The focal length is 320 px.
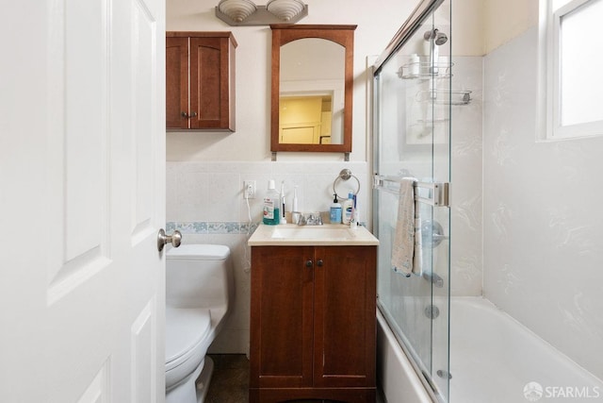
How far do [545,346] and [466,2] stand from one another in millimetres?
1928

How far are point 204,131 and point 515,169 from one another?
1.79m

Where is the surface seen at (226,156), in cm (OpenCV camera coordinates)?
(-47, -29, 206)

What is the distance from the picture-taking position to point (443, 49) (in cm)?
107

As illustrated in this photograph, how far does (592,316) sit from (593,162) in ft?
1.99

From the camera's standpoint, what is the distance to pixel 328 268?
156 cm

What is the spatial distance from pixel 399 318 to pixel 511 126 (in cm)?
117

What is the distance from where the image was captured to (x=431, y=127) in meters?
1.15

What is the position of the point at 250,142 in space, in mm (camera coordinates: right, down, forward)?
(-326, -377, 2061)

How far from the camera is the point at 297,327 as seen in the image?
1.56 meters

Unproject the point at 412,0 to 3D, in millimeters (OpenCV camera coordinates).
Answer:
(686, -1243, 2010)

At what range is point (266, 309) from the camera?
5.12ft

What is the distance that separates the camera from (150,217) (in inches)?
33.0

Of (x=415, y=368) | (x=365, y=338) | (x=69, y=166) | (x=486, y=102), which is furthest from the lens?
(x=486, y=102)

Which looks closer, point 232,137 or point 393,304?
point 393,304

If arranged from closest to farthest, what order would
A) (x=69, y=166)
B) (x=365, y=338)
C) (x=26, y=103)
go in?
(x=26, y=103), (x=69, y=166), (x=365, y=338)

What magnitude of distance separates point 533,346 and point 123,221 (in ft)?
5.99

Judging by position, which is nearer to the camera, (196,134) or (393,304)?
(393,304)

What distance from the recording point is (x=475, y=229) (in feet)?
6.46

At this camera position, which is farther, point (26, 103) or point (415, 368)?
point (415, 368)

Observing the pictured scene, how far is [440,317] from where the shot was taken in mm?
1106

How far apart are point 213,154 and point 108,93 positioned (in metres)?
1.49

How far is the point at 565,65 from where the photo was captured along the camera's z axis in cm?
149
